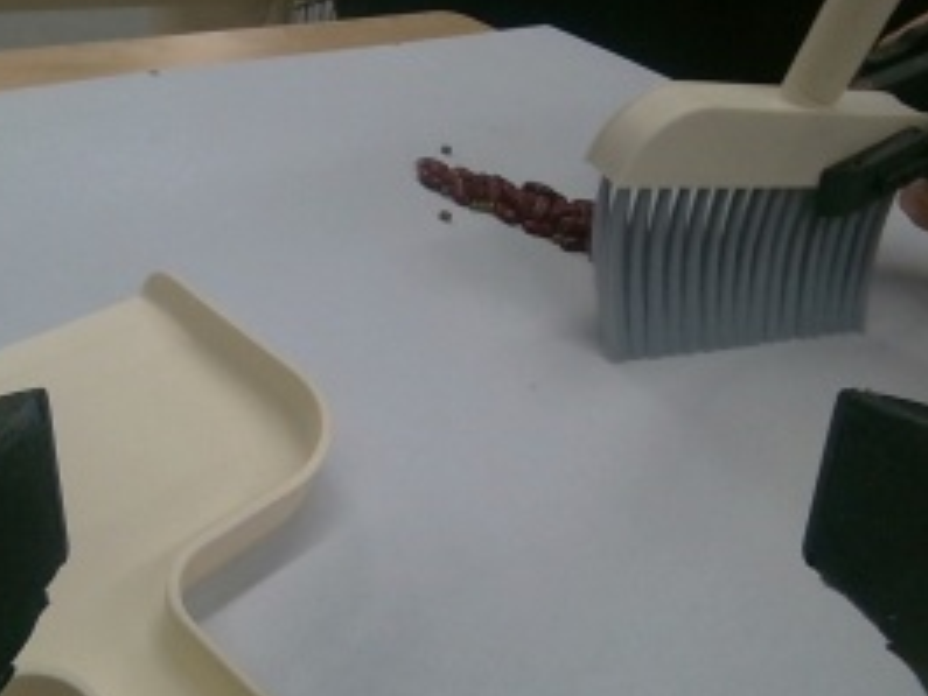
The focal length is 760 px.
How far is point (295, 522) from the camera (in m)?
0.202
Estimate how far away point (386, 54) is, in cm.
52.6
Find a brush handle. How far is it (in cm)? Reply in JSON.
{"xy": [842, 54], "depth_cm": 25.6}
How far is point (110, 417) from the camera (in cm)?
21.5
